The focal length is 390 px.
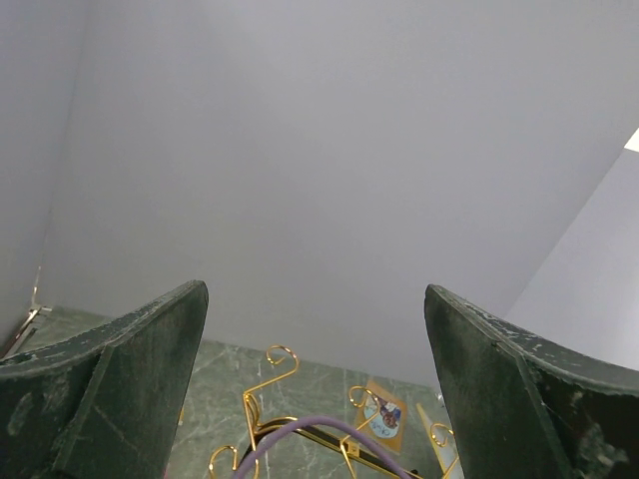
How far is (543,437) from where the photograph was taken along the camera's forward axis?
0.232 feet

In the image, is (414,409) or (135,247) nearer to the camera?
(135,247)

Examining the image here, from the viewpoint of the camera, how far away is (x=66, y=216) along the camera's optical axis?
0.82 meters

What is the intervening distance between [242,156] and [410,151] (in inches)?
14.72

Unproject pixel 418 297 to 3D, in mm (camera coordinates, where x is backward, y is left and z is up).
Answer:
(-1081, -278, -154)

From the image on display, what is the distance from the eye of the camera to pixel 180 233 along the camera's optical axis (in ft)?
2.89

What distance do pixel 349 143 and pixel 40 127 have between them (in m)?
0.56

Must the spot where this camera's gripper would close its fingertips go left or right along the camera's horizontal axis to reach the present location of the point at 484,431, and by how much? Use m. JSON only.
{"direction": "right", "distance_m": 0.040}

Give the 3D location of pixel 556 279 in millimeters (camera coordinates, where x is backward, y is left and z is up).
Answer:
(-1039, -639, -101)

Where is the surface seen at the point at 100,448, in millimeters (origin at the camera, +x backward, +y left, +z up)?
(-78, 44, -41)

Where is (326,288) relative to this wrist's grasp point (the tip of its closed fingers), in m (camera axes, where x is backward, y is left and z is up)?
(-0.869, -0.021, -0.103)

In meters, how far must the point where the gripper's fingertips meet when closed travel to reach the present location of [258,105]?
0.71

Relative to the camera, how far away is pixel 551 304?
40.47 inches

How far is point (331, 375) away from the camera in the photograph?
1.11m

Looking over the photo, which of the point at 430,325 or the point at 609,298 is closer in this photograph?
the point at 430,325

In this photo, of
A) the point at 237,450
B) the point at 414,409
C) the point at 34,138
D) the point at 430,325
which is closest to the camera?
the point at 430,325

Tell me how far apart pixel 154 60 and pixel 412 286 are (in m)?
0.80

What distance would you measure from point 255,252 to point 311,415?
0.41m

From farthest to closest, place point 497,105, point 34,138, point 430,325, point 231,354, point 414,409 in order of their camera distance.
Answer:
point 414,409 → point 231,354 → point 497,105 → point 34,138 → point 430,325

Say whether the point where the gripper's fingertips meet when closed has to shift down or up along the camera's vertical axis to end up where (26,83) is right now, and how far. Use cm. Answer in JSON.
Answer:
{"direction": "up", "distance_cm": 23.9}

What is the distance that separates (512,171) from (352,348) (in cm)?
63.6

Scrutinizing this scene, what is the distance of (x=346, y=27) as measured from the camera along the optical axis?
741 mm

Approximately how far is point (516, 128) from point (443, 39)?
0.28 meters

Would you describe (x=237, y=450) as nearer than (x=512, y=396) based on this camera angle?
No

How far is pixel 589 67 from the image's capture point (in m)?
0.86

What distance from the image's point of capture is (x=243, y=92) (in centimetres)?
76.6

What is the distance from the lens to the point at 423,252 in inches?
39.91
